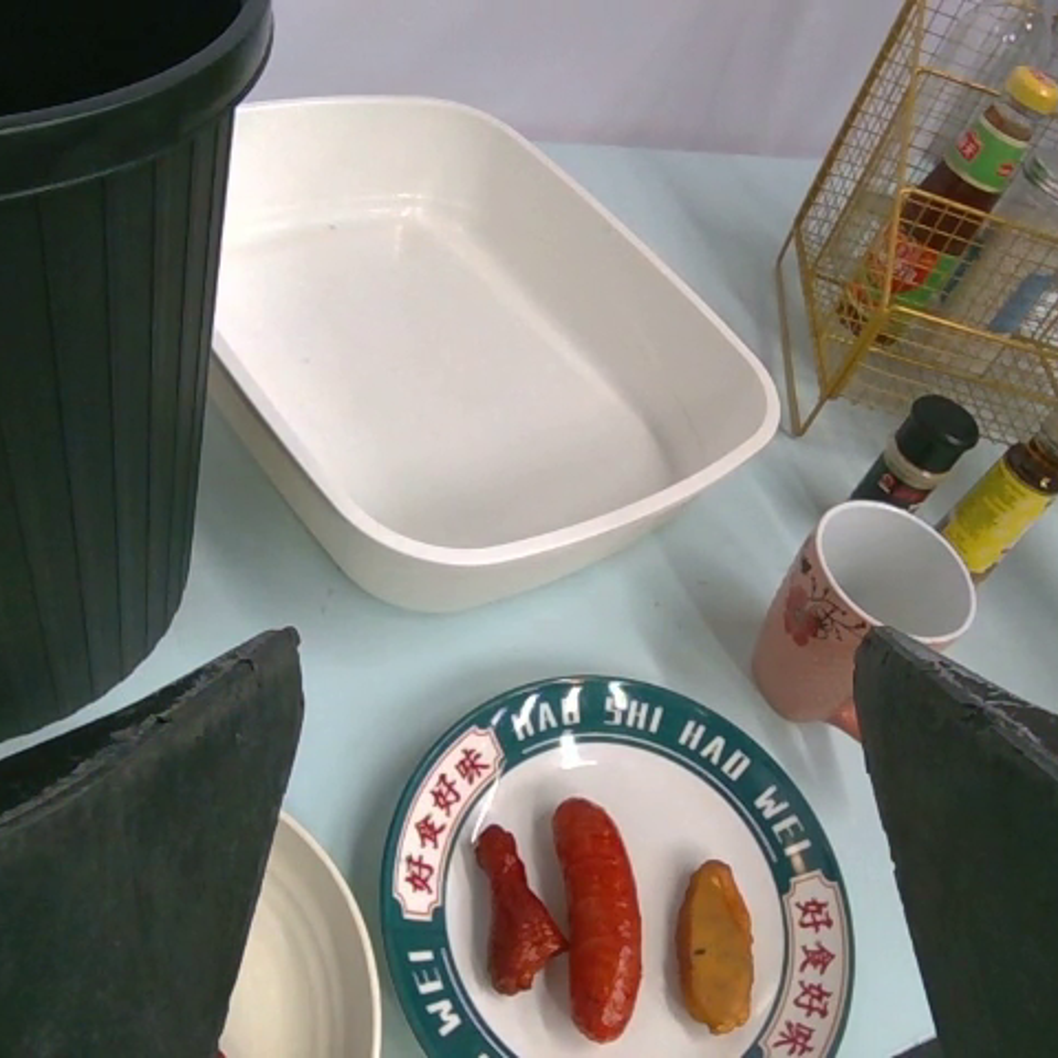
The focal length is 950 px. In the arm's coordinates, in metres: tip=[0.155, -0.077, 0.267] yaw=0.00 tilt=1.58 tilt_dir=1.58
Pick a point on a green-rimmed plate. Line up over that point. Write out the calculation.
Green-rimmed plate: pixel (602, 739)
Going straight down, the gripper lands at: (385, 1047)
Error right in the image ≈ 0.081 m
Error up in the image ≈ 0.132 m
Image right, in the arm's axes = (cos(yaw), sin(yaw)) = (cos(0.00), sin(0.00)) = (1.000, 0.000)
Image up, in the arm's axes = (-sin(yaw), cos(yaw)) = (0.000, 1.000)
Move = error right · image right + error up · image up = 0.081 · (1.000, 0.000) + 0.132 · (0.000, 1.000) = (0.081, 0.132) m
New position = tip + move = (0.155, -0.077) + (0.081, 0.132) = (0.236, 0.055) m
Length of the move = √(0.081² + 0.132²) = 0.155 m
Already lined up (within 0.02 m)? 0.155 ≥ 0.02, so no
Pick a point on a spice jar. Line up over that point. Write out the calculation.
Spice jar: pixel (940, 435)
Going straight down, the gripper lands at: (385, 1047)
Error right in the image ≈ 0.251 m
Error up in the image ≈ 0.297 m
Image right, in the arm's axes = (cos(yaw), sin(yaw)) = (cos(0.00), sin(0.00)) = (1.000, 0.000)
Image up, in the arm's axes = (-sin(yaw), cos(yaw)) = (0.000, 1.000)
Move = error right · image right + error up · image up = 0.251 · (1.000, 0.000) + 0.297 · (0.000, 1.000) = (0.251, 0.297) m
New position = tip + move = (0.155, -0.077) + (0.251, 0.297) = (0.406, 0.220) m
Length of the move = √(0.251² + 0.297²) = 0.389 m
Already lined up (within 0.02 m)? 0.389 ≥ 0.02, so no
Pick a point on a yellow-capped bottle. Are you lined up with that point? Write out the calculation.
Yellow-capped bottle: pixel (1017, 490)
Going straight down, the gripper lands at: (385, 1047)
Error right in the image ≈ 0.295 m
Error up in the image ≈ 0.271 m
Image right, in the arm's axes = (cos(yaw), sin(yaw)) = (cos(0.00), sin(0.00)) = (1.000, 0.000)
Image up, in the arm's axes = (-sin(yaw), cos(yaw)) = (0.000, 1.000)
Move = error right · image right + error up · image up = 0.295 · (1.000, 0.000) + 0.271 · (0.000, 1.000) = (0.295, 0.271) m
New position = tip + move = (0.155, -0.077) + (0.295, 0.271) = (0.450, 0.194) m
Length of the move = √(0.295² + 0.271²) = 0.401 m
Lined up (within 0.02 m)? 0.401 ≥ 0.02, so no
